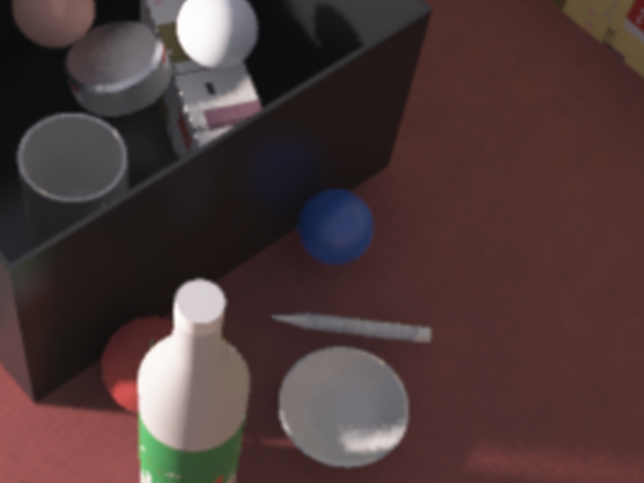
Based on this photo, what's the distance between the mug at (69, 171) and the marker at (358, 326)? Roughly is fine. The mug at (69, 171) and the marker at (358, 326) are 11 in apart.
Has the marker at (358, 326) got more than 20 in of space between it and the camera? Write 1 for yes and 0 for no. 1
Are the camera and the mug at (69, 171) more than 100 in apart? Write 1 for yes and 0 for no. 0
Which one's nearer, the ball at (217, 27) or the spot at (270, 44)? Comparing the ball at (217, 27) and the spot at (270, 44), the smaller distance from the camera belongs to the ball at (217, 27).
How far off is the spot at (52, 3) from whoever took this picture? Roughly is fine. Seen from the camera, the spot at (52, 3) lies at a depth of 44 in.
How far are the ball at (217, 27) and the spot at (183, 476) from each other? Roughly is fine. The segment joining the ball at (217, 27) and the spot at (183, 476) has a length of 15 in.
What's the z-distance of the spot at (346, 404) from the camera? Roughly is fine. The estimated depth of the spot at (346, 404) from the camera is 44 in.
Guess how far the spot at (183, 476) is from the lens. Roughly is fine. The picture puts the spot at (183, 476) at a depth of 38 in.
